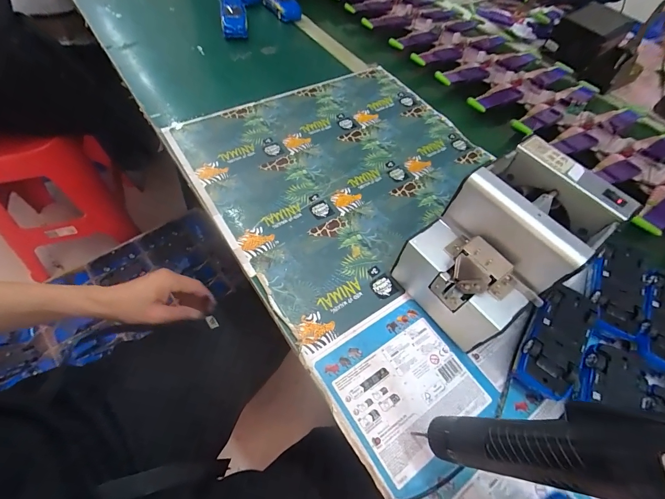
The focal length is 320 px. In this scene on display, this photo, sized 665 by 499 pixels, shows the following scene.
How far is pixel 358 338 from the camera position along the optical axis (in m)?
0.36

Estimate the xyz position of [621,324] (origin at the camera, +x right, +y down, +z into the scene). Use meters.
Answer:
(0.328, 0.085, 0.362)

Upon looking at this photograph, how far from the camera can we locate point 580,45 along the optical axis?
0.74m

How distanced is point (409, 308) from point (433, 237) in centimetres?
9.5

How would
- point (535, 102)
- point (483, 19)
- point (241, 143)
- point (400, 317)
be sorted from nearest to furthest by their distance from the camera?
point (400, 317)
point (241, 143)
point (535, 102)
point (483, 19)

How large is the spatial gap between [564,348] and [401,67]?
2.213 feet

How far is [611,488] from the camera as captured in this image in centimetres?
15.9

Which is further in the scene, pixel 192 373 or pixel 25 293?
pixel 192 373

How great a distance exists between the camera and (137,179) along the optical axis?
1.40 meters

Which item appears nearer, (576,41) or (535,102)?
(535,102)

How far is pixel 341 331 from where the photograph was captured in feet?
1.19

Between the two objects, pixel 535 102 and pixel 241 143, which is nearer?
pixel 241 143

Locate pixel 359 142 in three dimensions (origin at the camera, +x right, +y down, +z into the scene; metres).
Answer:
(0.047, -0.184, 0.548)

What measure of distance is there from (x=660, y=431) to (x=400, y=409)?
21.0cm

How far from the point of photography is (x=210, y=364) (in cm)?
65.5

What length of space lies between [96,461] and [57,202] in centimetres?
134.5

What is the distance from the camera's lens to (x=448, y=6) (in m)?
0.92

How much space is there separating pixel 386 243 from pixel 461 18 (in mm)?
783

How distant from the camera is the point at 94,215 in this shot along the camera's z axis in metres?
1.01

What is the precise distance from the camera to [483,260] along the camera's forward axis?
1.000ft

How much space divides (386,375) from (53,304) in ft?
1.37

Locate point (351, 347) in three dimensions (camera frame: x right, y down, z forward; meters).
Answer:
(0.021, 0.109, 0.354)

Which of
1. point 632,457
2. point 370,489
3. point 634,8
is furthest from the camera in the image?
point 634,8
